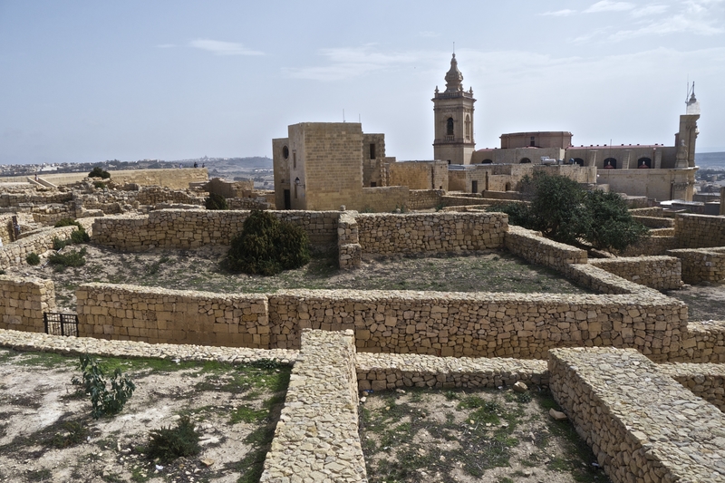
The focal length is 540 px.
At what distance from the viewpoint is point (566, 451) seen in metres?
5.65

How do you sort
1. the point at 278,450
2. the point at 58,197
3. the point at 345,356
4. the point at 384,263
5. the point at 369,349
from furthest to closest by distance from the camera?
the point at 58,197
the point at 384,263
the point at 369,349
the point at 345,356
the point at 278,450

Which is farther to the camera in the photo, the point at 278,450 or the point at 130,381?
the point at 130,381

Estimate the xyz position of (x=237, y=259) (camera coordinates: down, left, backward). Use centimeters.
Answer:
(42, 292, -1262)

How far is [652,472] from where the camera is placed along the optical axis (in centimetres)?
453

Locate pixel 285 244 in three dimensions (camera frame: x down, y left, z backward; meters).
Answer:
(0.07, 1.85, -13.02)

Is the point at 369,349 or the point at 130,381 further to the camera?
the point at 369,349

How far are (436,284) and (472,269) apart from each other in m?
1.48

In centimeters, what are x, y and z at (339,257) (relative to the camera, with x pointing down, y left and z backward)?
(38, 53, -1245)

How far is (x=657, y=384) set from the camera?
5.85 metres

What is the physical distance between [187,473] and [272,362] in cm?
244

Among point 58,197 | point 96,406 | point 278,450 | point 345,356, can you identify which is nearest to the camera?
point 278,450

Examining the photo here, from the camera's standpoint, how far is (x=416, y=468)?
17.3ft

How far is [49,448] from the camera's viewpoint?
492cm

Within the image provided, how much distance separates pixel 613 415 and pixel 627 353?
1.73 metres

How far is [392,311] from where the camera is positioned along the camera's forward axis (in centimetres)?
884

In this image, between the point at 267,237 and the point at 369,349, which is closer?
the point at 369,349

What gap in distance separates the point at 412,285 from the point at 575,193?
9.67 meters

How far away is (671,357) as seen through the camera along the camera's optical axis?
8.56m

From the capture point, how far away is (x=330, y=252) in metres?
13.6

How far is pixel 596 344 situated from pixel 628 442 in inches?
152

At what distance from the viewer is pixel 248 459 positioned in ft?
16.1

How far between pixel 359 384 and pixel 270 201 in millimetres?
20730
